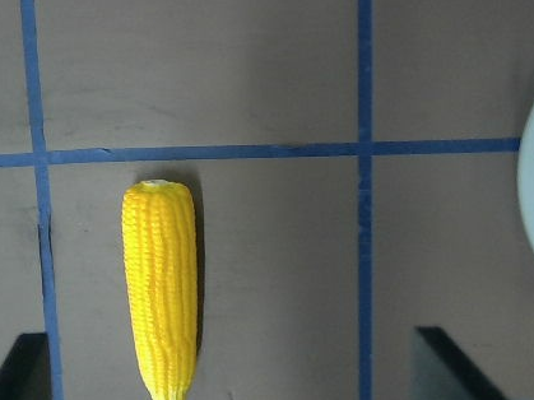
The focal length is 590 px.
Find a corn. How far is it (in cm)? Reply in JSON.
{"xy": [157, 207], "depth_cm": 39.8}
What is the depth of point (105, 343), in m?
0.464
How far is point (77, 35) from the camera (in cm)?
43.1
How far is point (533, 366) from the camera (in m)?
0.439
